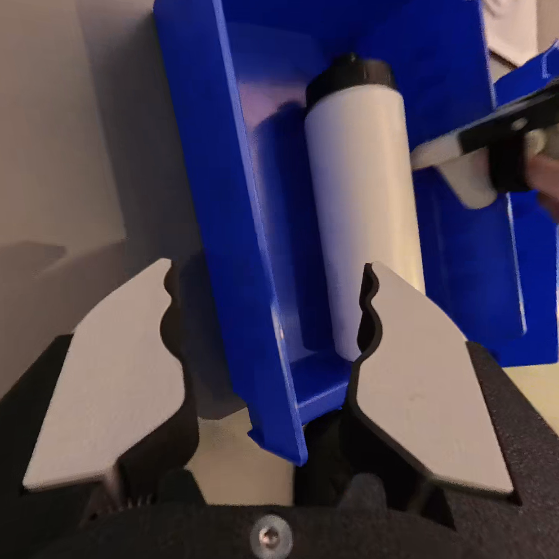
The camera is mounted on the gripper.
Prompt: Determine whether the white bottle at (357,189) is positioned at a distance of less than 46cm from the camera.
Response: yes

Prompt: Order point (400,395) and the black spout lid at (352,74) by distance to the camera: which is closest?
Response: point (400,395)

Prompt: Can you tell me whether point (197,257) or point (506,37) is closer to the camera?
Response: point (197,257)

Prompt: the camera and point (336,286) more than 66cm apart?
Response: no

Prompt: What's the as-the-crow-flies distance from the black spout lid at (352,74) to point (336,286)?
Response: ~14.5cm

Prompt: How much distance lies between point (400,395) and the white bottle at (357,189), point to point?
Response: ~19.4cm

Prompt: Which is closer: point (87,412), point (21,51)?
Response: point (87,412)

